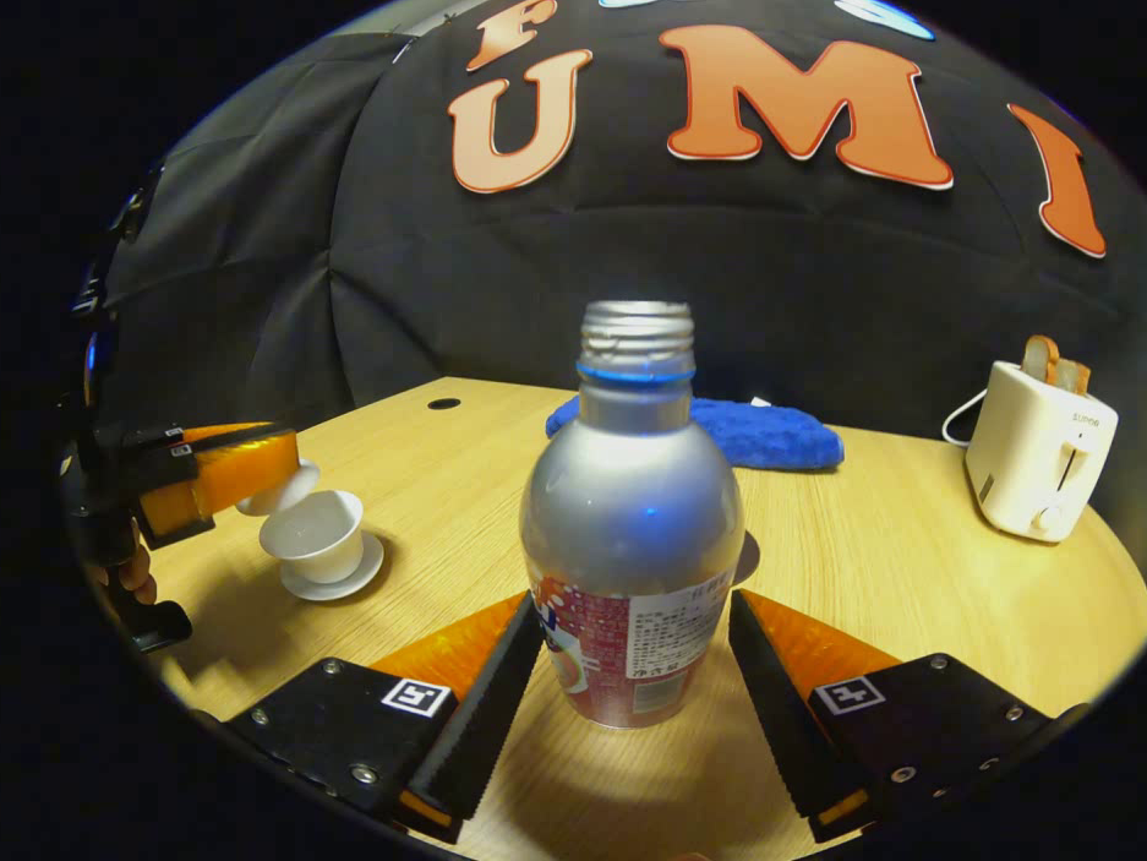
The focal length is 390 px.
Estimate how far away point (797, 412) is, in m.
0.408
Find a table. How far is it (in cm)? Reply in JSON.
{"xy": [885, 555], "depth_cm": 22.9}
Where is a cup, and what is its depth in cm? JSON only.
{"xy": [315, 535], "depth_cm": 20.0}
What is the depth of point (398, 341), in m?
0.631
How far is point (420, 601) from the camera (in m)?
0.194
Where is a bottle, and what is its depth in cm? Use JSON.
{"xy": [631, 518], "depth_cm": 7.7}
